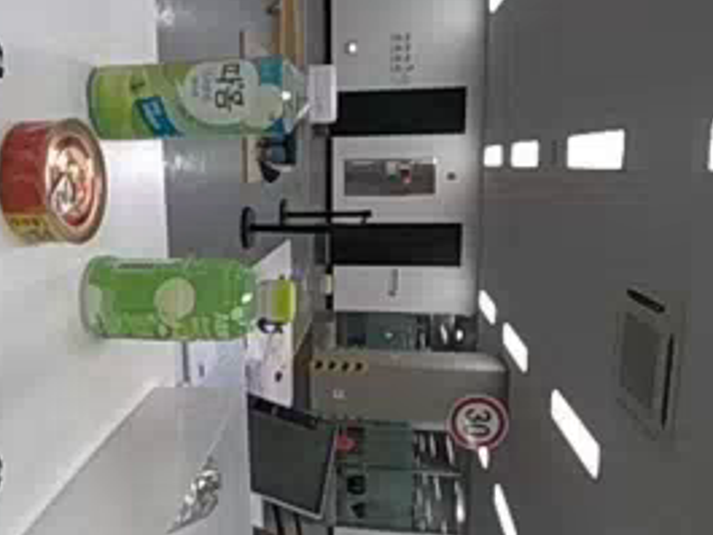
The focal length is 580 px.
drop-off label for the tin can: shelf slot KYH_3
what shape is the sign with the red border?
round, like a circle
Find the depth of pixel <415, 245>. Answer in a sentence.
It's about 955 cm away.
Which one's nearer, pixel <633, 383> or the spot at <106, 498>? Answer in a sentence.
It looks like the spot at <106, 498> is nearer.
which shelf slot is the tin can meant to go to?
shelf slot KYH_3
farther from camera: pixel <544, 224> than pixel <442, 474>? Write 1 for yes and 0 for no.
0
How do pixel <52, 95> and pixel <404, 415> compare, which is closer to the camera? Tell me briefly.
Pixel <52, 95>, I think.
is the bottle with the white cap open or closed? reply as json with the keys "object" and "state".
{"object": "bottle with the white cap", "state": "closed"}
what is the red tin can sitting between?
two green bottles
